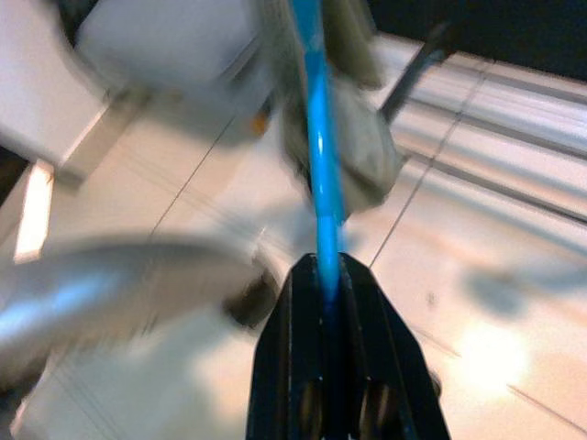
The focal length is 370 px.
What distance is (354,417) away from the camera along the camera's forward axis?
66mm

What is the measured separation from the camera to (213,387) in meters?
0.822

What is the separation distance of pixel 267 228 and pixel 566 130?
67.6 cm

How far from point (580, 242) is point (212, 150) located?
883 millimetres

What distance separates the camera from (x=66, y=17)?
0.823 metres

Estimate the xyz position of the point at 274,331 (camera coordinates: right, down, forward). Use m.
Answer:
(-0.003, 0.023, 0.075)

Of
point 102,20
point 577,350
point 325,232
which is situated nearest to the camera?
point 325,232

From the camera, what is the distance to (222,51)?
697 millimetres

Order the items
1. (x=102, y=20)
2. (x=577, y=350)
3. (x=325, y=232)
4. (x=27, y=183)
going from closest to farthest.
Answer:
(x=325, y=232) → (x=577, y=350) → (x=102, y=20) → (x=27, y=183)

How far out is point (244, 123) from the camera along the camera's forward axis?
3.423 feet

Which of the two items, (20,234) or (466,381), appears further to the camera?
(20,234)

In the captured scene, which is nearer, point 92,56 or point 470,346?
point 470,346

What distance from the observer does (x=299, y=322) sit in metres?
0.072

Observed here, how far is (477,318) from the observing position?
0.691 meters

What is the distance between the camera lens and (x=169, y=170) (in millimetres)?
1061

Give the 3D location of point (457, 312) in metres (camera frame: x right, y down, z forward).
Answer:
(0.320, 0.184, 0.707)

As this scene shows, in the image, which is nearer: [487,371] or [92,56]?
[487,371]

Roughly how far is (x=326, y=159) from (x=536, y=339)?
2.391 feet

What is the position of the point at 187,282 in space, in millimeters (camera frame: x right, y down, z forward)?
(-98, 62, 347)

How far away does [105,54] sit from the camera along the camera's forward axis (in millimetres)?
850

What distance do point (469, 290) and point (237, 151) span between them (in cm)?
67.0

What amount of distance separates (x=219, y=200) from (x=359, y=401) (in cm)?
93.3

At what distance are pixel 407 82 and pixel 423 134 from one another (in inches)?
5.85
